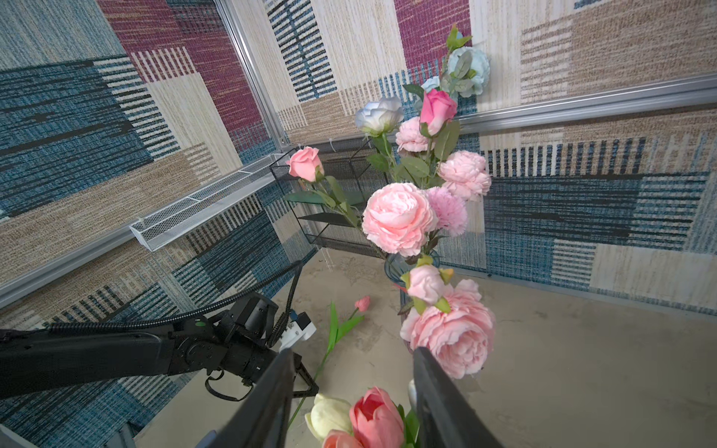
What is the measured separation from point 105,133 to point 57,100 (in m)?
0.083

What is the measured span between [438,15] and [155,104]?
67.8cm

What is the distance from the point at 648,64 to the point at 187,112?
93.6 centimetres

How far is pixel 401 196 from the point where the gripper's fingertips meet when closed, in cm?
18.9

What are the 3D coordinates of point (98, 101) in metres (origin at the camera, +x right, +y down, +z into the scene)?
(-0.563, -0.246, 0.551)

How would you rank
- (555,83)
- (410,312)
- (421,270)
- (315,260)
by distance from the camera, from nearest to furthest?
(421,270)
(410,312)
(555,83)
(315,260)

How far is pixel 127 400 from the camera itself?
631 mm

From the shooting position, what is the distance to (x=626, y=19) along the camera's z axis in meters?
0.351

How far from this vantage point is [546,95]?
1.452ft

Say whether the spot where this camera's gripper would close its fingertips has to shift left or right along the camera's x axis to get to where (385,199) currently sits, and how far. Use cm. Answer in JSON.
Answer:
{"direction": "right", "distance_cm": 3.3}

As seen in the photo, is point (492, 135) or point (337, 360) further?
point (337, 360)

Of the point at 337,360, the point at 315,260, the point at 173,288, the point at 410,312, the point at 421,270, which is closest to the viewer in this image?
the point at 421,270

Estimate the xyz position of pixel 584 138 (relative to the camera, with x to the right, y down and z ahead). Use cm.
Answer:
(41.0, -13.9, 44.9)

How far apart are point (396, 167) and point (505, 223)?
1.095 ft

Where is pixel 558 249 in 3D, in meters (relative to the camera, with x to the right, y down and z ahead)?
(0.462, 0.059, 0.571)

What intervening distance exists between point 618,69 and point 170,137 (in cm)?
92.5

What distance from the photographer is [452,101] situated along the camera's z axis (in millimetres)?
348

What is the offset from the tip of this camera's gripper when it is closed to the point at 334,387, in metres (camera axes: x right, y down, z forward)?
(-0.044, 0.286, 0.454)

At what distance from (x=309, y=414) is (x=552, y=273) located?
646 millimetres

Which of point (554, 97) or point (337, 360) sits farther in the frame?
point (337, 360)

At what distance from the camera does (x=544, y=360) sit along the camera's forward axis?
47.5 centimetres

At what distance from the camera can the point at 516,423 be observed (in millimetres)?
413

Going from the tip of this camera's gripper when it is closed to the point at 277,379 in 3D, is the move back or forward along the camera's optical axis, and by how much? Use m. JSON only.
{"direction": "back", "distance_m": 0.018}

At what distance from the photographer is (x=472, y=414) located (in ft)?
0.213

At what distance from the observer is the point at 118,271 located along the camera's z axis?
60.2 centimetres

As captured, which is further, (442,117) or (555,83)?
(555,83)

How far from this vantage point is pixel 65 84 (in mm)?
513
